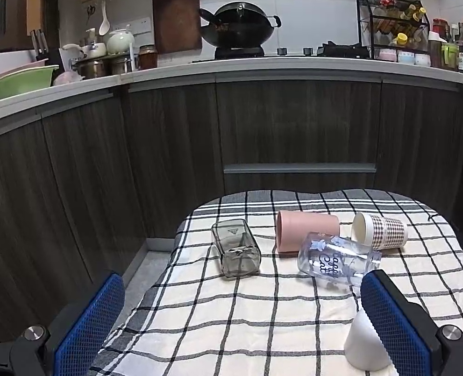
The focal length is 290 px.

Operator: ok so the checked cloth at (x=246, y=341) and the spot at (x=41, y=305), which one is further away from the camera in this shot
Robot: the spot at (x=41, y=305)
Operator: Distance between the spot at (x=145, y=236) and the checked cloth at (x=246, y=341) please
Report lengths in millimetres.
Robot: about 1038 mm
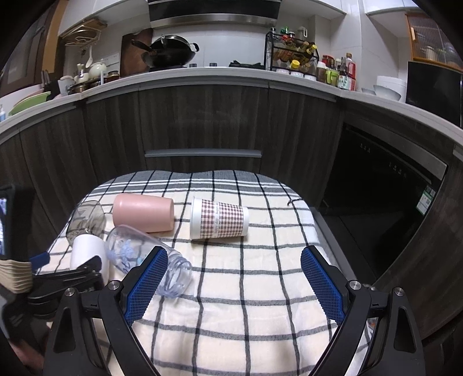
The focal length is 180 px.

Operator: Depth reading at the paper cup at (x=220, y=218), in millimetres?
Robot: about 278 mm
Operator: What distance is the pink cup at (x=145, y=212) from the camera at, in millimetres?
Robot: about 274 mm
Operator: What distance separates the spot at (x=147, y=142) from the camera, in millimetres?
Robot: about 786 mm
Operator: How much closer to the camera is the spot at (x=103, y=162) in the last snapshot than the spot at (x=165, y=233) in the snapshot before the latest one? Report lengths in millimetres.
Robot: 464 mm
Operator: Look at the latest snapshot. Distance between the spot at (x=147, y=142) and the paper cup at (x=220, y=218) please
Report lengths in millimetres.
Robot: about 725 mm
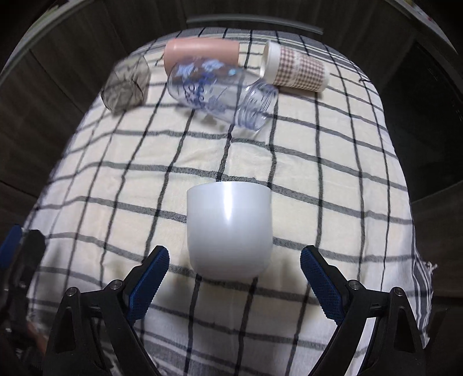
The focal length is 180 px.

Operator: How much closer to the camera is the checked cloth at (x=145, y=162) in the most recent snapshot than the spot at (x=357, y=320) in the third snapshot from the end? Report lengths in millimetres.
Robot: 75 mm
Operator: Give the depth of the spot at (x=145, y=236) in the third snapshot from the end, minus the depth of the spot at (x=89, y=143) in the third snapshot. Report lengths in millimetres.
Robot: 1070 mm
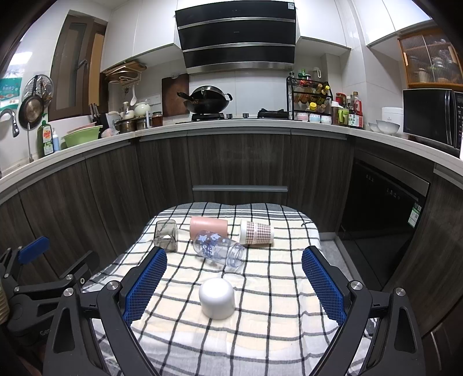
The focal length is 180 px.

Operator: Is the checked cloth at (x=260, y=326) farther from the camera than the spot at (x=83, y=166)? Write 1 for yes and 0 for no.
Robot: 0
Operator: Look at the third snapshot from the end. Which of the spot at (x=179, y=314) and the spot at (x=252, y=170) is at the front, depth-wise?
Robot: the spot at (x=179, y=314)
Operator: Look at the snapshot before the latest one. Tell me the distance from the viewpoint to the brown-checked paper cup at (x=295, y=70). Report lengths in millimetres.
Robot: about 180 mm
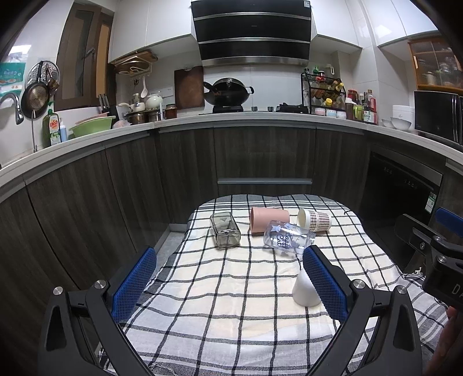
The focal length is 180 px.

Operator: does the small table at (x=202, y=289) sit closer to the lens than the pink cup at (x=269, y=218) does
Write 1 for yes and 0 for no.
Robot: 1
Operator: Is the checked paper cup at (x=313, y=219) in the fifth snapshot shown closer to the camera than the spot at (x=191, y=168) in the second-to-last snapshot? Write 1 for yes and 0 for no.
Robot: 1
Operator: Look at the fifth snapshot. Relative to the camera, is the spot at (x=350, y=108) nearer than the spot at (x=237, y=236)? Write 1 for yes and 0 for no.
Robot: 0
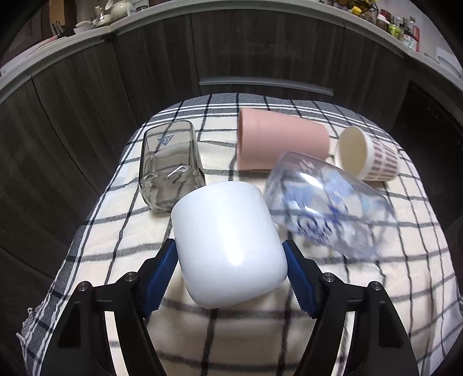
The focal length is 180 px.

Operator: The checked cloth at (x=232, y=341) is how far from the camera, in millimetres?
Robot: about 109 mm
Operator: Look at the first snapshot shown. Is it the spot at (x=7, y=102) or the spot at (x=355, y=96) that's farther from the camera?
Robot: the spot at (x=355, y=96)
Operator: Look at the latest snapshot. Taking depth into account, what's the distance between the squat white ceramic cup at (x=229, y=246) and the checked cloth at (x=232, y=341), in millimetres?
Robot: about 97 mm
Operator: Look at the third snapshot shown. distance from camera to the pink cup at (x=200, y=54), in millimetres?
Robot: about 183 mm
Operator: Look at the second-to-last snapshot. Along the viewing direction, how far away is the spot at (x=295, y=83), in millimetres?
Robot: about 1253 mm
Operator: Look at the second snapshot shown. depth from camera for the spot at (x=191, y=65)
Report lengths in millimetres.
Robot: about 684 mm
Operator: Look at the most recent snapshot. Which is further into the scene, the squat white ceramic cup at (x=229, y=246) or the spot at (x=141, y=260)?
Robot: the spot at (x=141, y=260)
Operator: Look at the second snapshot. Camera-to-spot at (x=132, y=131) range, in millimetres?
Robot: about 742 mm
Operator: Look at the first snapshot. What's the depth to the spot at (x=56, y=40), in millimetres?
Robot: about 1317 mm
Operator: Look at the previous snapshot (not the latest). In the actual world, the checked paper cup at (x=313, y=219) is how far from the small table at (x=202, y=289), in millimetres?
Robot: about 343 mm
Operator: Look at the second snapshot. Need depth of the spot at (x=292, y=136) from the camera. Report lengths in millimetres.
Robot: about 816 mm
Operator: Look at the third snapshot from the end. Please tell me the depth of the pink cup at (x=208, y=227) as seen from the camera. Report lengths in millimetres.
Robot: about 497 mm
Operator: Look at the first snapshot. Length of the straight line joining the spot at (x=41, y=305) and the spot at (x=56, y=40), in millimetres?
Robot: about 1498 mm
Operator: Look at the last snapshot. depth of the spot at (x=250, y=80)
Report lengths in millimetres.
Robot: about 631 mm
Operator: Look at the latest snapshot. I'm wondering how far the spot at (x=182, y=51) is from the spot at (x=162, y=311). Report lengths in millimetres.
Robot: about 813 mm
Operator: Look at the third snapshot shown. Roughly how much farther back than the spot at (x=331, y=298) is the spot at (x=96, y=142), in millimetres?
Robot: about 142 mm
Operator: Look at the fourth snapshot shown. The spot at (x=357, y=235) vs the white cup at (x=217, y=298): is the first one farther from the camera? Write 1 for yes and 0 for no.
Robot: 1
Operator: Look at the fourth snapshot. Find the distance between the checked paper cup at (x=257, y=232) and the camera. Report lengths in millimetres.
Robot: about 477 mm
